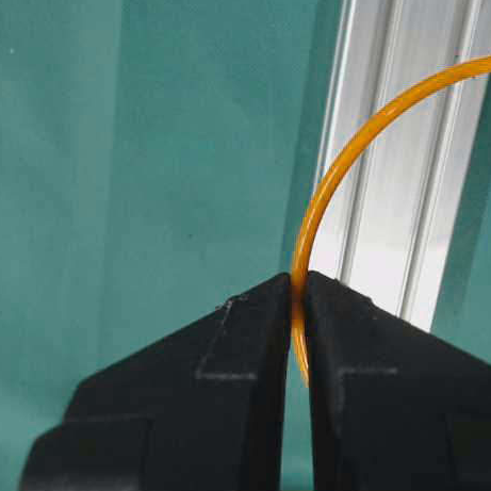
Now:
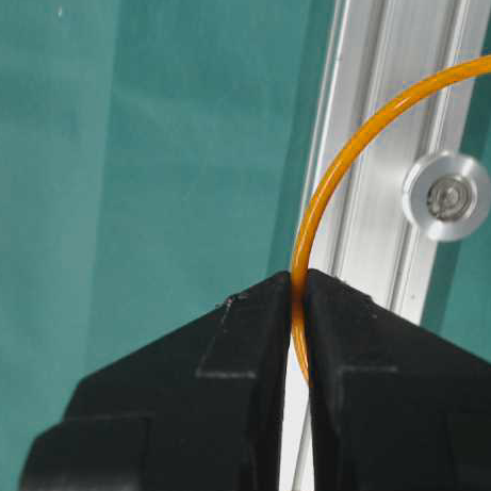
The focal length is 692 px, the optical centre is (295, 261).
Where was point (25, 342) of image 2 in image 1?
[45, 140]
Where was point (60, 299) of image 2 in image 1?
[82, 90]
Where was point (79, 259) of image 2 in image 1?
[102, 42]
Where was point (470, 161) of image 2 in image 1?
out of view
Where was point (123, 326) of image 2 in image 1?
[151, 124]
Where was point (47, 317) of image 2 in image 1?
[69, 112]
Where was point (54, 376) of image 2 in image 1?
[78, 181]
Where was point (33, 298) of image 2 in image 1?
[53, 88]
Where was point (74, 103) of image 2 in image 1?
out of view
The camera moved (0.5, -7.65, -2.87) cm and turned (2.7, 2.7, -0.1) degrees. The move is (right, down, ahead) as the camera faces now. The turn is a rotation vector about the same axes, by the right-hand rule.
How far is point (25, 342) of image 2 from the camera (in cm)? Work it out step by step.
In image 1: (45, 140)
Lens distortion: small
Without the rotation = (45, 140) rotated by (-2.7, -2.7, 0.1) degrees = (10, 171)
Shift in y = 171 - 342 = -171 px
Pixels from centre = 171 - 261 = -90 px
Depth = (focal length × move down - pixels from centre × move ahead) / shift = (692 × (-7.65) - (-90) × (-2.87)) / (-171) = (-5293.8 - 258.3) / (-171) = -5552.1 / (-171) = 32.5 cm
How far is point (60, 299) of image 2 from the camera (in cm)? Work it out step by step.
In image 1: (82, 90)
Lens distortion: small
Without the rotation = (82, 90) rotated by (-2.7, -2.7, 0.1) degrees = (48, 121)
Shift in y = 121 - 299 = -178 px
Pixels from centre = 121 - 261 = -140 px
Depth = (focal length × move down - pixels from centre × move ahead) / shift = (692 × (-7.65) - (-140) × (-2.87)) / (-178) = (-5293.8 - 401.8) / (-178) = -5695.6 / (-178) = 32.0 cm
